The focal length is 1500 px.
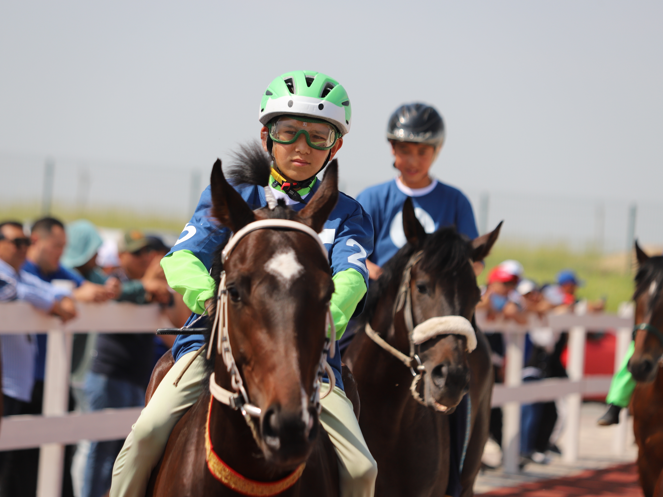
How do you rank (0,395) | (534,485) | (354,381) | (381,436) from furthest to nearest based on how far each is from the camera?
(534,485) → (0,395) → (381,436) → (354,381)

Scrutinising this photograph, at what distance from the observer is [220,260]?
5.01m

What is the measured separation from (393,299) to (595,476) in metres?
9.82

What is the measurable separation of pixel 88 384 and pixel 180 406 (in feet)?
21.7

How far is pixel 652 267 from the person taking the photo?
1235cm

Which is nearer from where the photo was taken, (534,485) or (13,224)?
(13,224)

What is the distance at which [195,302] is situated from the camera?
5.04 meters

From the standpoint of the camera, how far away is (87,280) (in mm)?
14834

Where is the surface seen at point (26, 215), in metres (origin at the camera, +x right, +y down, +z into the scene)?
(-7.36, -0.79, 36.20)

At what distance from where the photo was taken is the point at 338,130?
6.87m

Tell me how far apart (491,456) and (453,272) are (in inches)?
482

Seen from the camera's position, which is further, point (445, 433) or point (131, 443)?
point (445, 433)

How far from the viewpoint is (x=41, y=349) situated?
12709mm

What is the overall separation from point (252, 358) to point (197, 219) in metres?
1.60

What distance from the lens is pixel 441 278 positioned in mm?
8317

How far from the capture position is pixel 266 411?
3.94 metres

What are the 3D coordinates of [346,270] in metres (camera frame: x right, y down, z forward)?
(0.05, 0.08, 5.57)

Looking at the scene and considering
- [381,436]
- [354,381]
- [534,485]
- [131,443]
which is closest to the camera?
[131,443]

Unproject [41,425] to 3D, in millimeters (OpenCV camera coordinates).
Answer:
(-2055, 1251, 10626)

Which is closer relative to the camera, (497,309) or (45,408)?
(45,408)

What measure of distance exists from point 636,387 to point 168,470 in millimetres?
7652

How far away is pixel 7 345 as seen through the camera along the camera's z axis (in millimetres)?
11895

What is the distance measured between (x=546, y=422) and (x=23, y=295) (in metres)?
10.6
